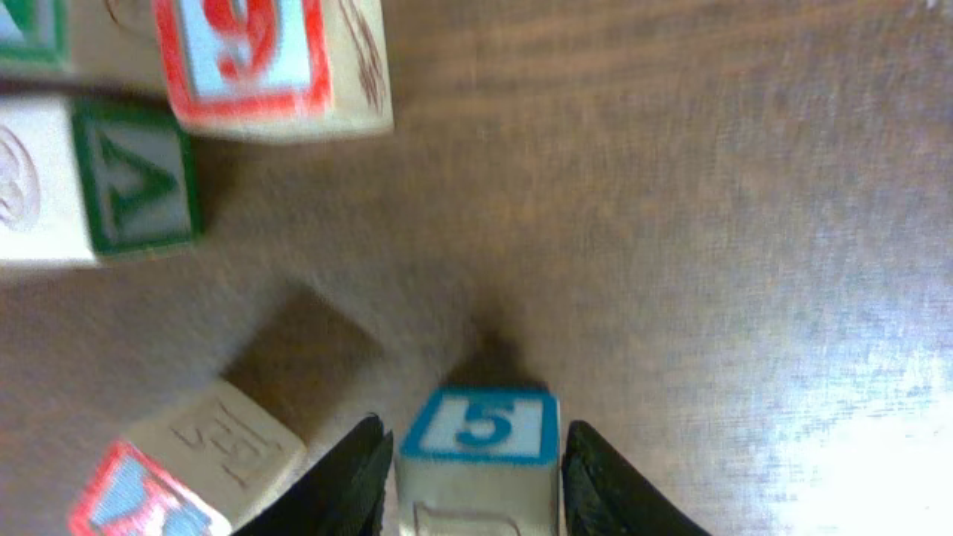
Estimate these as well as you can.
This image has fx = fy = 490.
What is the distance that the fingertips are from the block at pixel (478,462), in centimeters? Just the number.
1.3
